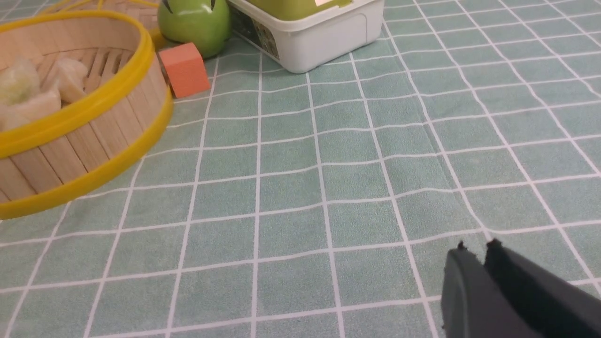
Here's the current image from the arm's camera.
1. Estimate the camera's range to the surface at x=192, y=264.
27.0cm.
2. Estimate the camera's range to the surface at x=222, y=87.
42.2cm.
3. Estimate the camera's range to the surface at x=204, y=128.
37.5cm.
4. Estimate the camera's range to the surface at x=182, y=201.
31.2cm.
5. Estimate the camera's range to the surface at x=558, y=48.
41.0cm.
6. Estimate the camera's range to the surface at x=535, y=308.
8.4cm.
